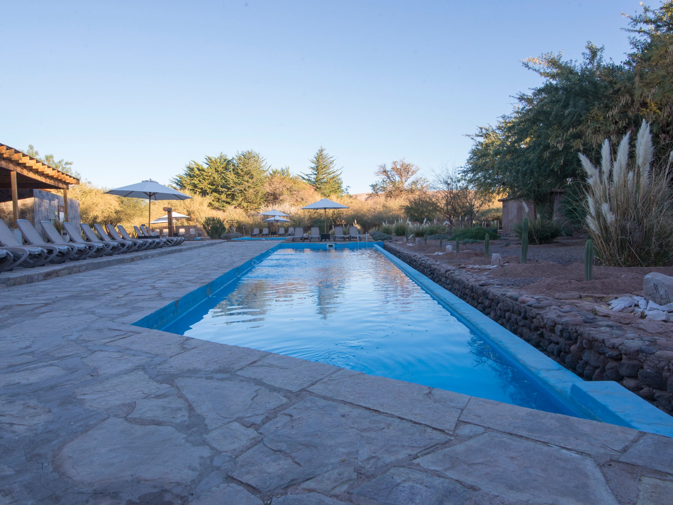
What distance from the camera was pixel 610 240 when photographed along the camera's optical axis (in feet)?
14.8

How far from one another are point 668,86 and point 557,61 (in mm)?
6073

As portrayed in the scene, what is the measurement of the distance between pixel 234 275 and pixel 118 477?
6492 millimetres

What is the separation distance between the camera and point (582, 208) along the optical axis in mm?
6459

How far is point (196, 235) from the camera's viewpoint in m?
21.3

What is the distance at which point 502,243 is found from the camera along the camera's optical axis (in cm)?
1077

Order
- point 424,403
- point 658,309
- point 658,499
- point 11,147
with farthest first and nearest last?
point 11,147
point 658,309
point 424,403
point 658,499

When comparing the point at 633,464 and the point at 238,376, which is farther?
the point at 238,376

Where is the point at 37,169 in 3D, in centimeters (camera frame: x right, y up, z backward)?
(-771, 214, -1024)

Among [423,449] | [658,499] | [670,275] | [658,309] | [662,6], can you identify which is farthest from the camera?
[662,6]

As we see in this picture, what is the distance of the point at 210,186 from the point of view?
35083mm

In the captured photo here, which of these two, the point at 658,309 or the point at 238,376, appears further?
the point at 658,309

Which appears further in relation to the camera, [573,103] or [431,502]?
[573,103]

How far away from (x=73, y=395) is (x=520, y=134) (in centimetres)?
1303

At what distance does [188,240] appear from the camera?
60.0 feet

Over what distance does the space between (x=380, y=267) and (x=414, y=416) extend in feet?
25.4

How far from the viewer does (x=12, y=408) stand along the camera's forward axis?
1.64 meters

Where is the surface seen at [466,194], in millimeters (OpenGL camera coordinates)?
(4227, 1877, -12844)

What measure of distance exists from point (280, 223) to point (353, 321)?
2036cm

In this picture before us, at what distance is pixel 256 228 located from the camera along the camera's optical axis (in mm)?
22315

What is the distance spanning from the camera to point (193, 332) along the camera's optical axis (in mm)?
4117

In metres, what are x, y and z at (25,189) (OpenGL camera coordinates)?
(-10.10, 2.05, -12.90)

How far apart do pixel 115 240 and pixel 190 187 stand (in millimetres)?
25977
